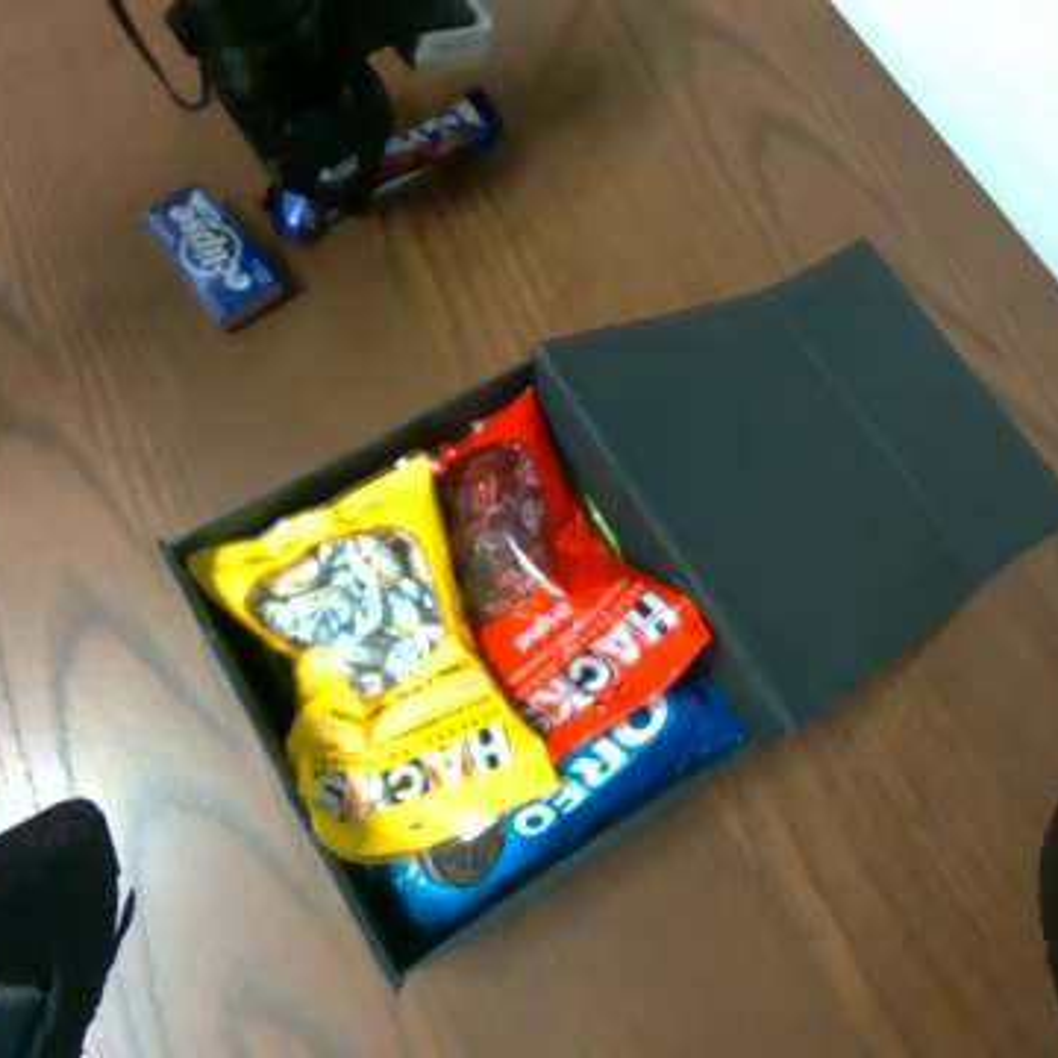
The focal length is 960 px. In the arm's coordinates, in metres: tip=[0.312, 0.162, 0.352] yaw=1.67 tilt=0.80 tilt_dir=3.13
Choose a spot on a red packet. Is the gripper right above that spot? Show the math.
Red packet: at (589, 633)
Going straight down, the gripper lands at: (484, 885)
Offset right in the picture ≈ 0.040 m
Offset up in the picture ≈ 0.101 m
Picture right, in the arm's axes = (cos(yaw), sin(yaw)) = (cos(1.67), sin(1.67)) = (-0.099, 0.995)
Picture up, in the arm's axes = (-sin(yaw), cos(yaw)) = (-0.995, -0.099)
Move = offset right × picture right + offset up × picture up = 0.040 × (-0.099, 0.995) + 0.101 × (-0.995, -0.099) = (-0.104, 0.030) m
Goal = tip + move = (0.312, 0.162) + (-0.104, 0.030) = (0.208, 0.192) m
Length of the move = √((-0.104)² + 0.030²) = 0.108 m
Lined up (within 0.02 m)? 0.108 ≥ 0.02, so no
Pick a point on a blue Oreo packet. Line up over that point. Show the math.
Blue Oreo packet: at (680, 730)
Going straight down, the gripper lands at: (484, 885)
Offset right in the picture ≈ 0.084 m
Offset up in the picture ≈ 0.064 m
Picture right, in the arm's axes = (cos(yaw), sin(yaw)) = (cos(1.67), sin(1.67)) = (-0.099, 0.995)
Picture up, in the arm's axes = (-sin(yaw), cos(yaw)) = (-0.995, -0.099)
Move = offset right × picture right + offset up × picture up = 0.084 × (-0.099, 0.995) + 0.064 × (-0.995, -0.099) = (-0.072, 0.077) m
Goal = tip + move = (0.312, 0.162) + (-0.072, 0.077) = (0.240, 0.239) m
Length of the move = √((-0.072)² + 0.077²) = 0.105 m
Lined up before moving (within 0.02 m)? 0.105 ≥ 0.02, so no
